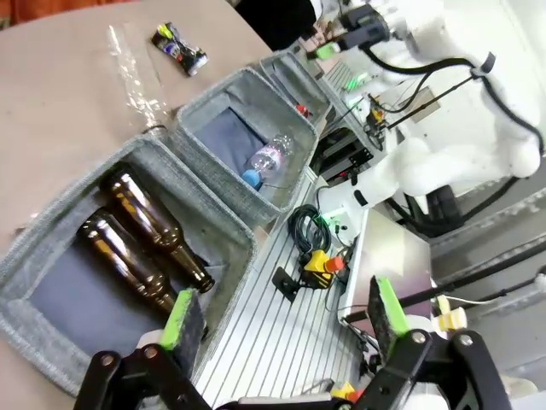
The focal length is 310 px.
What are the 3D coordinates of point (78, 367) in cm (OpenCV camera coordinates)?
(-20.1, 16.4, 24.6)

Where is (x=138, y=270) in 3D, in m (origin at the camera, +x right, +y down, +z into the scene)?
(-0.151, 0.068, 0.322)

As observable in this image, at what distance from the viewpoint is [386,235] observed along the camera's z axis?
1.113m

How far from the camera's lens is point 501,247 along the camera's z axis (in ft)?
8.375

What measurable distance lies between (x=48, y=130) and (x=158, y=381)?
40.3 cm

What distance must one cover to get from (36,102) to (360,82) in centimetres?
184.1

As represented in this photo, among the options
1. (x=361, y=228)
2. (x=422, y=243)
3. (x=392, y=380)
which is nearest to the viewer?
(x=392, y=380)

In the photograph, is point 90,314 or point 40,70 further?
point 40,70

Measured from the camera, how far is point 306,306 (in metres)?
0.778

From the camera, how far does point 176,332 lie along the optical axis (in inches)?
4.15

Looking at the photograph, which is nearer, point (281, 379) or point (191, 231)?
point (191, 231)

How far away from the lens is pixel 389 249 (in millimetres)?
1073

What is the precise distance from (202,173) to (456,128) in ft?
10.091

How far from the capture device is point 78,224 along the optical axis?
0.323 meters

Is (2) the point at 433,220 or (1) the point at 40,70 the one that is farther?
(2) the point at 433,220

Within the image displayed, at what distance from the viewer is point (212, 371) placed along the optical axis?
0.499 metres

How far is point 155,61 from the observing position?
0.542m

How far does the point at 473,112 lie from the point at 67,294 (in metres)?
3.324

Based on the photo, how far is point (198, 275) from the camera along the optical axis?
15.71 inches

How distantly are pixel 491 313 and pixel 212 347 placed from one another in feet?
9.598

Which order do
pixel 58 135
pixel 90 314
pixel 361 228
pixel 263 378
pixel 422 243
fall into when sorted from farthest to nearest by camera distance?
pixel 422 243 → pixel 361 228 → pixel 263 378 → pixel 58 135 → pixel 90 314

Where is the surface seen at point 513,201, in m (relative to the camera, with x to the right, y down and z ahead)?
(2.526, -0.089, 2.563)

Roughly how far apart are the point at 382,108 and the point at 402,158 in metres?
1.599
